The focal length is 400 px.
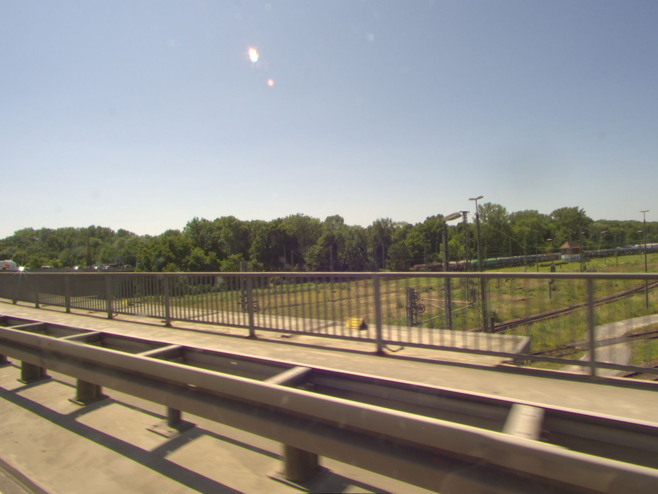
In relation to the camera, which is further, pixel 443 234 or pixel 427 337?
pixel 427 337

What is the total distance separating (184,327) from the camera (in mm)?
8040

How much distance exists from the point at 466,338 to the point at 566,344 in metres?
9.73

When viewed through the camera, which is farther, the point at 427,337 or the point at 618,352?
the point at 427,337

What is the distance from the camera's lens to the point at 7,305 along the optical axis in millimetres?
13724

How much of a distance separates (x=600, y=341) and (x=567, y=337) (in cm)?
286

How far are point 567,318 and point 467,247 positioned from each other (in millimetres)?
16358

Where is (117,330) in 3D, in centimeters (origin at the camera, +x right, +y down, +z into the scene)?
(-405, 155, 790)

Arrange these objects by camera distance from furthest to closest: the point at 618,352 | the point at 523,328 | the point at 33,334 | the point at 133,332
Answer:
the point at 523,328
the point at 618,352
the point at 133,332
the point at 33,334

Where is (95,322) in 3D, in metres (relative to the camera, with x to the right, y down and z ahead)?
(-5.16, 1.60, 9.13)

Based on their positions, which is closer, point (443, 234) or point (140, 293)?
point (140, 293)

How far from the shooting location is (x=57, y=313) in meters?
11.0

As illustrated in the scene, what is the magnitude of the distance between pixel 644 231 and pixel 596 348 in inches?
984

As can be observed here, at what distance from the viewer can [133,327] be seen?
26.6 ft

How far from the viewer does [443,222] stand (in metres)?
15.0

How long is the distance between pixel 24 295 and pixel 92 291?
17.4ft

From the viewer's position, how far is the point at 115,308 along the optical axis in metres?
9.19

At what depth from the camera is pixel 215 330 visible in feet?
24.5

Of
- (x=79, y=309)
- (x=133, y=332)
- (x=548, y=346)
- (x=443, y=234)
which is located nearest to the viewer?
(x=133, y=332)

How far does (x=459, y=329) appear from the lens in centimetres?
4675

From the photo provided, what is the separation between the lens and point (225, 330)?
24.5ft

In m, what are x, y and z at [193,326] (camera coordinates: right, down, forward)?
(-2.65, 1.50, 8.02)

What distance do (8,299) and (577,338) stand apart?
146 feet
